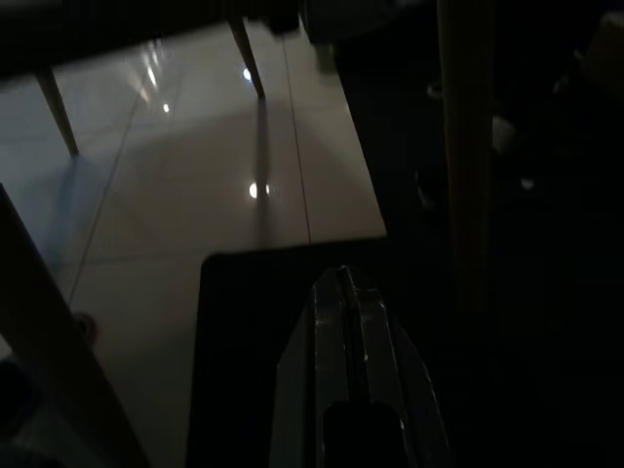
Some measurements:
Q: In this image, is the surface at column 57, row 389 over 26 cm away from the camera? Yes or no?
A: yes
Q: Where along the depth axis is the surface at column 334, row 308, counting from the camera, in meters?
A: The depth is 0.086 m.
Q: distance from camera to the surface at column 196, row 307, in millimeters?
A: The camera is 837 mm from the surface at column 196, row 307.
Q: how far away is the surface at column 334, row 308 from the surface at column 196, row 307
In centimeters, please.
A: About 80.5 cm apart.
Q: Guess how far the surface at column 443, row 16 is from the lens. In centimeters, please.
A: The surface at column 443, row 16 sits about 33.8 cm away.
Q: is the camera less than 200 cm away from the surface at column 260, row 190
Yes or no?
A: yes
